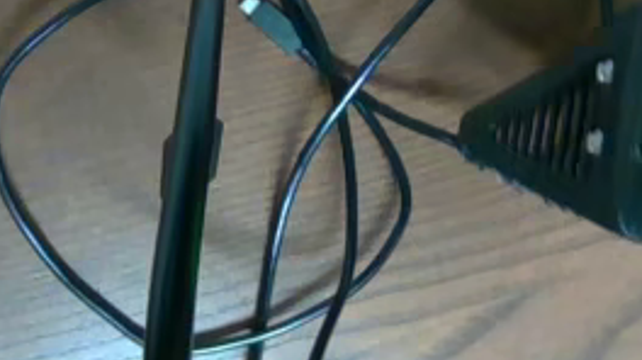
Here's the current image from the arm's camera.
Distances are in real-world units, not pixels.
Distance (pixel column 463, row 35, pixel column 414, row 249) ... 9.0 centimeters
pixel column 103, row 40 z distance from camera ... 28.7 centimeters
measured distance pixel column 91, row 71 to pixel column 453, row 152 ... 14.7 centimeters
